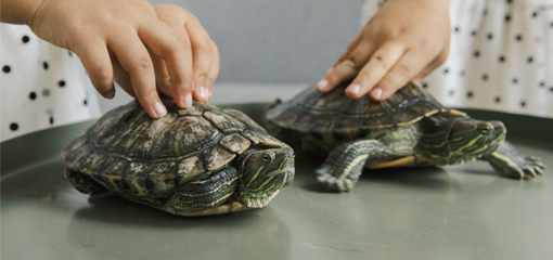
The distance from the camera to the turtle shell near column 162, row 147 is 28.2 cm.
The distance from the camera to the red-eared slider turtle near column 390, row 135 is 37.0 cm.
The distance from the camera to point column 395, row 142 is 37.0 cm.
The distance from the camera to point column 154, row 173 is 27.2 cm.
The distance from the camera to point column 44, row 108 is 39.2 cm.
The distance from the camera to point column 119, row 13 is 29.3 cm.
